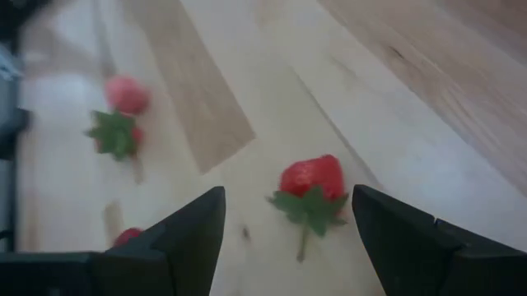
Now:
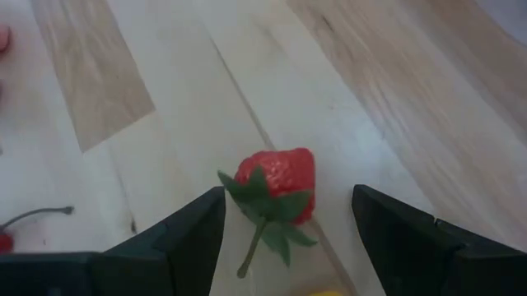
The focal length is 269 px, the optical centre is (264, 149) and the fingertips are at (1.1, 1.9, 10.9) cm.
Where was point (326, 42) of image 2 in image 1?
[397, 67]
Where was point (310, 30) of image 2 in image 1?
[381, 60]
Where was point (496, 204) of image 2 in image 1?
out of view
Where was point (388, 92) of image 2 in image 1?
[465, 102]
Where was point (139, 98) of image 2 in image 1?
[243, 130]
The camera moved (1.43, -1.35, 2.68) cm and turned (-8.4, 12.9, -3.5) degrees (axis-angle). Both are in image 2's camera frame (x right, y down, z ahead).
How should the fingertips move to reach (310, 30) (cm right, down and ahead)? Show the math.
Match in image 1: (381, 60)
Lens distortion: small, but the shift is too small to rely on once the turn is undone
Depth ~ 13.5 cm
Right of the camera = (x - centre x) * depth / focal length = (310 - 264) * 13.5 / 269 = 2.3 cm
Down from the camera = (y - centre y) * depth / focal length = (30 - 149) * 13.5 / 269 = -6.0 cm
Offset = (right, down, depth) - fingertips = (2.3, -6.0, 13.5) - (1.1, 1.9, 10.9) = (1.2, -7.9, 2.6) cm
Would closing now pinch that exact spot? no
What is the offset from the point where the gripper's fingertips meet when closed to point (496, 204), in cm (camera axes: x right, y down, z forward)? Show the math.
Match in image 1: out of view, so can't triangulate
Depth ~ 10.4 cm
Right of the camera = (x - centre x) * depth / focal length = (496 - 264) * 10.4 / 269 = 9.0 cm
Down from the camera = (y - centre y) * depth / focal length = (204 - 149) * 10.4 / 269 = 2.1 cm
Offset = (right, down, depth) - fingertips = (9.0, 2.1, 10.4) - (1.1, 1.9, 10.9) = (7.9, 0.2, -0.5) cm
Would closing now pinch that exact spot? no
